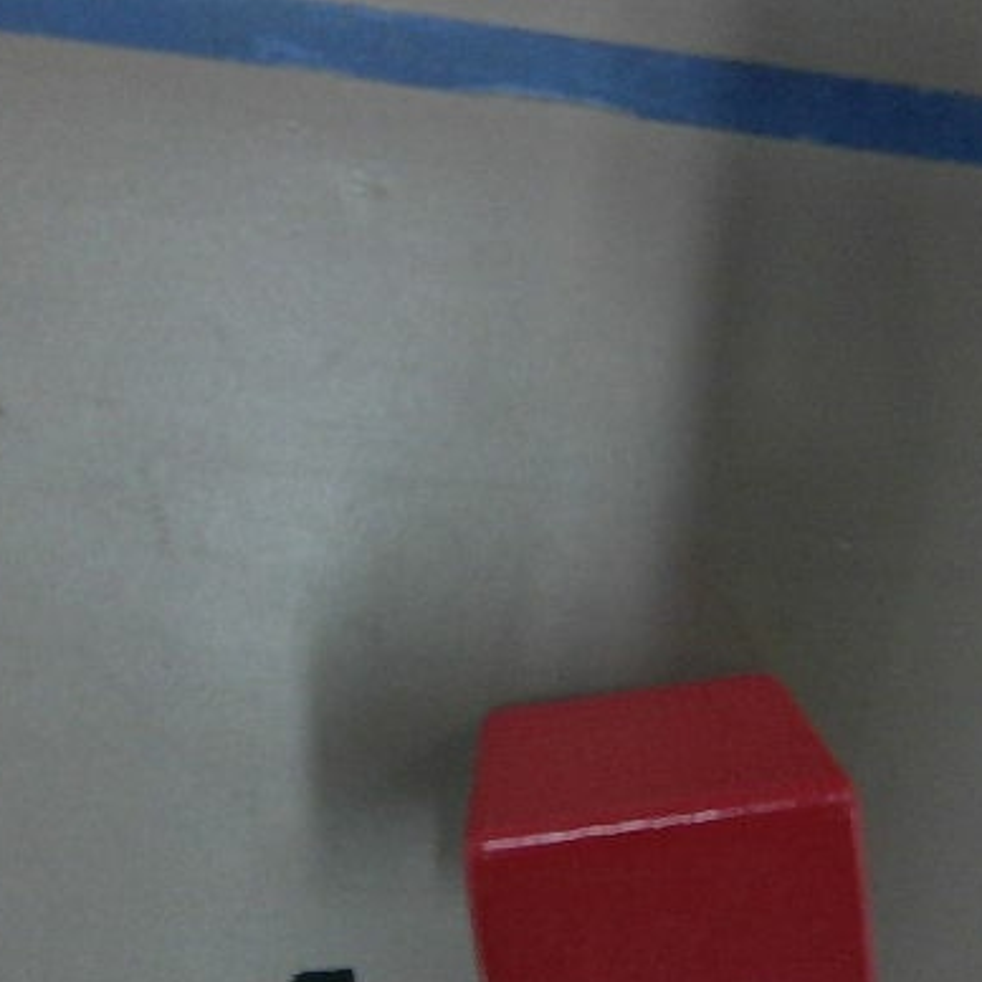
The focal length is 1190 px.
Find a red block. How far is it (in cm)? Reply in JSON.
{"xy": [664, 849], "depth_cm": 14.6}
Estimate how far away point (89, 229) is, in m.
0.172
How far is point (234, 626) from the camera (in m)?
0.186
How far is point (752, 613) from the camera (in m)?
0.193
